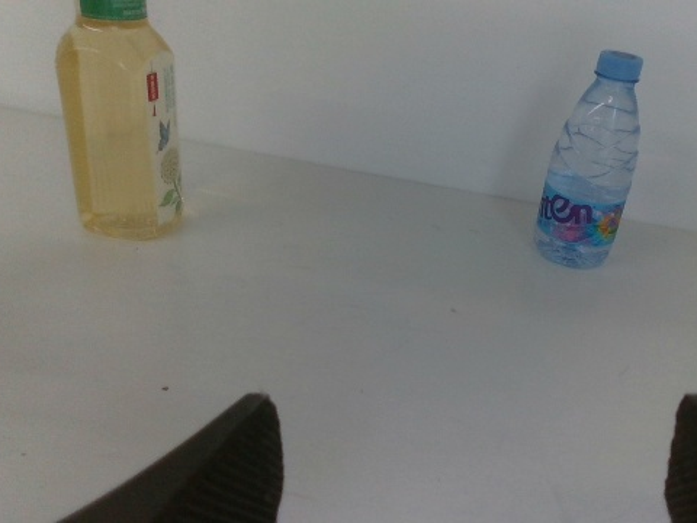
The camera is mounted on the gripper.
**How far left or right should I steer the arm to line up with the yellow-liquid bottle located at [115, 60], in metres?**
Left by 0.216 metres.

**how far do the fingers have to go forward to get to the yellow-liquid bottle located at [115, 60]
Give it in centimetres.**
33.3 centimetres.

